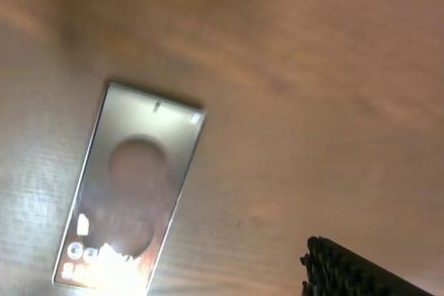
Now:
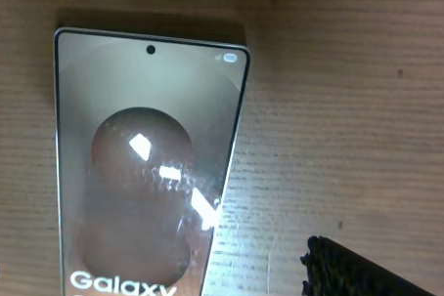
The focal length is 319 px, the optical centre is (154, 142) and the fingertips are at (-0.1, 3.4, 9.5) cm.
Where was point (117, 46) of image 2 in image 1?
[140, 100]
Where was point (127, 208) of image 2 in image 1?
[121, 199]
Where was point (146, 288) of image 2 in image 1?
[120, 257]
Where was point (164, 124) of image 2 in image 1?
[153, 151]
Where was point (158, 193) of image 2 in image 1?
[143, 192]
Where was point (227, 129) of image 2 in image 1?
[186, 158]
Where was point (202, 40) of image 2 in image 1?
[184, 104]
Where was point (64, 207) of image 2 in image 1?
[80, 194]
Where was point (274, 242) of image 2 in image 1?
[201, 232]
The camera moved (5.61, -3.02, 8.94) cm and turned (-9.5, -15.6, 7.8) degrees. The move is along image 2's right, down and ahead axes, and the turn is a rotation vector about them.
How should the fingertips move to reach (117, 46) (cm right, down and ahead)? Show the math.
In image 1: (140, 100)
Lens distortion: small
With the camera's turn undone = (140, 100) rotated by (9.5, 15.6, -7.8) degrees = (219, 39)
Disparity in x = 219 - 117 = 102 px
Pixels from centre = 219 - 154 = 65 px
Depth = (focal length * move right - pixels from centre * move ahead) / disparity = (319 * 5.61 - 65 * 8.94) / 102 = (1789.59 - 581.1) / 102 = 1208.49 / 102 = 11.8 cm
Right of the camera = (x - centre x) * depth / focal length = (117 - 154) * 11.8 / 319 = -1.4 cm
Down from the camera = (y - centre y) * depth / focal length = (46 - 142) * 11.8 / 319 = -3.6 cm
Offset = (right, down, depth) - fingertips = (-1.4, -3.6, 11.8) - (-0.1, 3.4, 9.5) = (-1.3, -7.0, 2.3) cm
Between the fingers? no
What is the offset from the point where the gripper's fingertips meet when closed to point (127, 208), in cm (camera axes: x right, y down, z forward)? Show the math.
In image 1: (121, 199)
Lens distortion: small
With the camera's turn undone = (121, 199) rotated by (9.5, 15.6, -7.8) degrees = (213, 144)
Disparity in x = 213 - 127 = 86 px
Pixels from centre = 213 - 154 = 59 px
Depth = (focal length * move right - pixels from centre * move ahead) / disparity = (319 * 5.61 - 59 * 8.94) / 86 = (1789.59 - 527.46) / 86 = 1262.13 / 86 = 14.7 cm
Right of the camera = (x - centre x) * depth / focal length = (127 - 154) * 14.7 / 319 = -1.2 cm
Down from the camera = (y - centre y) * depth / focal length = (208 - 142) * 14.7 / 319 = 3.0 cm
Offset = (right, down, depth) - fingertips = (-1.2, 3.0, 14.7) - (-0.1, 3.4, 9.5) = (-1.1, -0.4, 5.2) cm
Between the fingers? no
